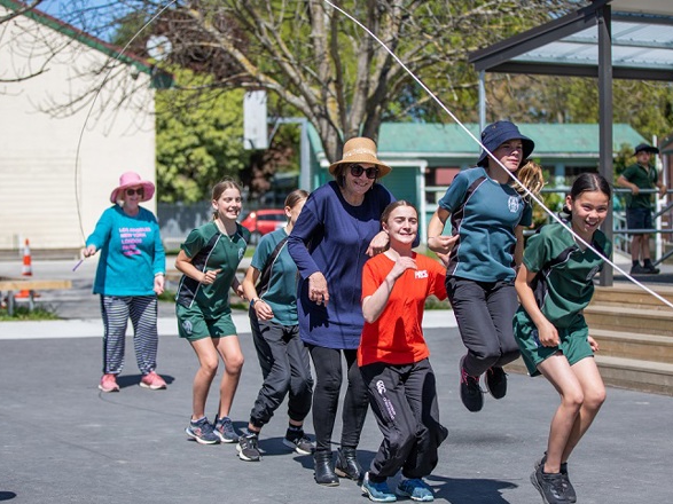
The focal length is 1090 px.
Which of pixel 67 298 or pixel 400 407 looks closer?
pixel 400 407

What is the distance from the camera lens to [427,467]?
610 cm

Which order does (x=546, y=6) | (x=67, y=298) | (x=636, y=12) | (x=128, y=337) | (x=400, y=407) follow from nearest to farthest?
(x=400, y=407) < (x=636, y=12) < (x=128, y=337) < (x=546, y=6) < (x=67, y=298)

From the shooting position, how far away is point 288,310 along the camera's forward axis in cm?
773

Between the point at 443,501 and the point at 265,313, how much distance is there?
1.89 meters

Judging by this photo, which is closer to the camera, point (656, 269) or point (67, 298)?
point (656, 269)

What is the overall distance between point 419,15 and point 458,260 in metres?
12.2

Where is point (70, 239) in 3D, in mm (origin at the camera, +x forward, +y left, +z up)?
(39266, 9600, 434)

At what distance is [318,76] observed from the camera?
19.1 m

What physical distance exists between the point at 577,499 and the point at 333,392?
1580 mm

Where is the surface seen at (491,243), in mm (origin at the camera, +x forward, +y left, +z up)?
(6599, -938, 52)

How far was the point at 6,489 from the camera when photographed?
6.40 meters

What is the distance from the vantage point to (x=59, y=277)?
26833 mm

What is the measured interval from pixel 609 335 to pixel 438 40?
798cm

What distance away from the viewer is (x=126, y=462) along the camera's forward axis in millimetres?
7189

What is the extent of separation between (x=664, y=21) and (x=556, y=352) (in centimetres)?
803

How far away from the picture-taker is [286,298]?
25.6ft

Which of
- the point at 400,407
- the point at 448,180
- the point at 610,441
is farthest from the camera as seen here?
the point at 448,180

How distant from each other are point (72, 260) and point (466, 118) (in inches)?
764

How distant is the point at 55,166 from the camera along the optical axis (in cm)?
3889

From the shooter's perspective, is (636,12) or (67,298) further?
(67,298)

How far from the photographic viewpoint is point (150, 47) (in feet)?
60.6

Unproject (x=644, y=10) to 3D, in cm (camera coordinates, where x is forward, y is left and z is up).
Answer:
(1221, -346, 271)
